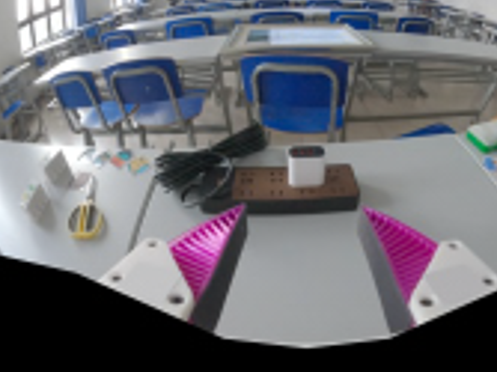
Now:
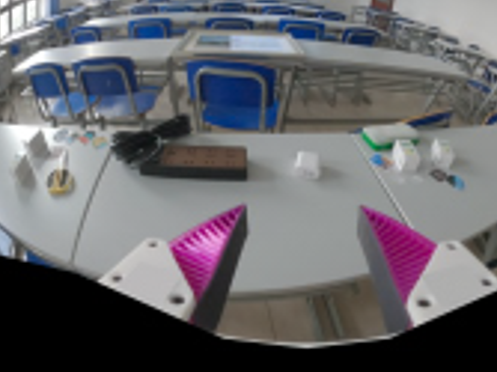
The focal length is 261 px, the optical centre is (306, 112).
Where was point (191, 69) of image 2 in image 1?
[247, 67]
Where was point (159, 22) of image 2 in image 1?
[199, 21]
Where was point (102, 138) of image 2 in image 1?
[142, 159]
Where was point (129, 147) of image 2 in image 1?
[182, 175]
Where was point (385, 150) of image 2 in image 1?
[494, 152]
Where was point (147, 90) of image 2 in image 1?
[193, 94]
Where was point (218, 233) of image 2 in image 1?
on the gripper
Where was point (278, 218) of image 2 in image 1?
hidden
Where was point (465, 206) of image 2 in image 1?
out of view
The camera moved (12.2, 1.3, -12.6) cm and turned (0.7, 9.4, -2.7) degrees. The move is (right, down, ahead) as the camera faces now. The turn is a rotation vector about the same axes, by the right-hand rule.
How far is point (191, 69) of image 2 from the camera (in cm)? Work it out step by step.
Match in image 1: (247, 67)
Lens distortion: too large to triangulate
Depth by eye ≈ 97.9 cm
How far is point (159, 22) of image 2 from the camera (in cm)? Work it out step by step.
Match in image 1: (199, 21)
Lens distortion: too large to triangulate
Depth by eye ≈ 172.4 cm
